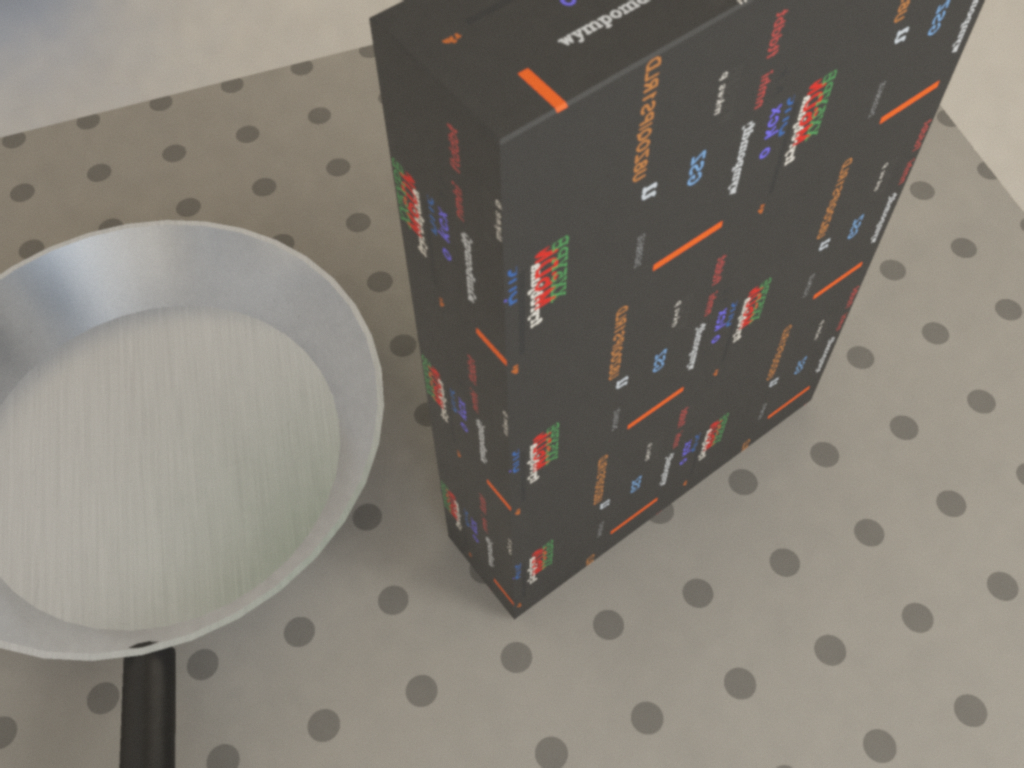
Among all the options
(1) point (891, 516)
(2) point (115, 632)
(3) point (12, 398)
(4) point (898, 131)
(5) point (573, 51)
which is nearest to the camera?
(5) point (573, 51)

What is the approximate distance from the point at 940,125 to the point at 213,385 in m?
0.46

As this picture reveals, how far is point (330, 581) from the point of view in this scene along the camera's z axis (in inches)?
20.81

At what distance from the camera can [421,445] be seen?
1.859 ft

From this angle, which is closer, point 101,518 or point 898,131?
point 898,131

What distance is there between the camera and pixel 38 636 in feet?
1.59

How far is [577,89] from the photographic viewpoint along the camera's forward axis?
254mm

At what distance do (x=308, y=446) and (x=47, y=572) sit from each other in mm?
137

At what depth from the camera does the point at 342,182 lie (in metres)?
0.66

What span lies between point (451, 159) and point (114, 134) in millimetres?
481

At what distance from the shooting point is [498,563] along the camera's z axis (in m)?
0.48

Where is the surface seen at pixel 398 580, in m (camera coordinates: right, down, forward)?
(-0.055, 0.095, 0.528)

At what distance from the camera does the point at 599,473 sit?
1.464 feet

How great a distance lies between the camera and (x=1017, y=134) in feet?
5.10

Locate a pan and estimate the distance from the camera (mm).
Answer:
[170,445], 564 mm

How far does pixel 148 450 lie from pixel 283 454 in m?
0.07

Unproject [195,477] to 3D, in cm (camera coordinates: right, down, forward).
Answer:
(-16.0, 4.7, 55.4)
